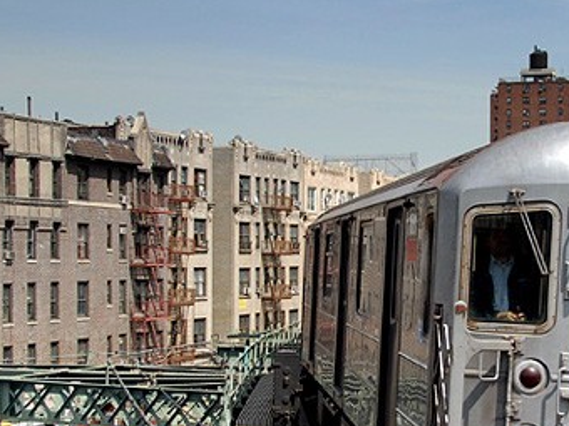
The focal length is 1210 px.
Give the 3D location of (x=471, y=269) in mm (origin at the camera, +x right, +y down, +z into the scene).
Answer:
(1287, 391, 8261)

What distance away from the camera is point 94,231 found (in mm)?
52928

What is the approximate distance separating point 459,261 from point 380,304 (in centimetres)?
273

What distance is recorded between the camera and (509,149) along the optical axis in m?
8.44

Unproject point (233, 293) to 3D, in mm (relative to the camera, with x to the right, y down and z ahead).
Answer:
(-2644, 4233, 63901)

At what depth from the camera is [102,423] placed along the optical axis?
90.4 feet

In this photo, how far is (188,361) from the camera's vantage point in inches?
2290

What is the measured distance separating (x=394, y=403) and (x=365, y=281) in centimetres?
231

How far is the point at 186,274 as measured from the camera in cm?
6064

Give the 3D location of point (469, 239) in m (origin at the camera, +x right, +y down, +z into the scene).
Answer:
(1.28, 0.18, 8.29)

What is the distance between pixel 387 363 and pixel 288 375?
52.1 ft

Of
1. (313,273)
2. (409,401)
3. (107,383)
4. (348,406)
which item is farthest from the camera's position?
(107,383)

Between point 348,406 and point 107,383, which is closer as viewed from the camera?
point 348,406

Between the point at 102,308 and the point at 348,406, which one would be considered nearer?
the point at 348,406

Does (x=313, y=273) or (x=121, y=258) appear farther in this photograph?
(x=121, y=258)

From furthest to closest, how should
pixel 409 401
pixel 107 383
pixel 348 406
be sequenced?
pixel 107 383 > pixel 348 406 > pixel 409 401

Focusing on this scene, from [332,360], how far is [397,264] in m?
5.29

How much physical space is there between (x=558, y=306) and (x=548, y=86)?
55314 millimetres

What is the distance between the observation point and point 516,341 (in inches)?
320

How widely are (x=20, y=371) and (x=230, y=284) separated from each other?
33.0 metres

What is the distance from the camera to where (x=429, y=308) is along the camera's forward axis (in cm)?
862

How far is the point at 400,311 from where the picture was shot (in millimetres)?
9870

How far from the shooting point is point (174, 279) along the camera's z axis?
5973cm
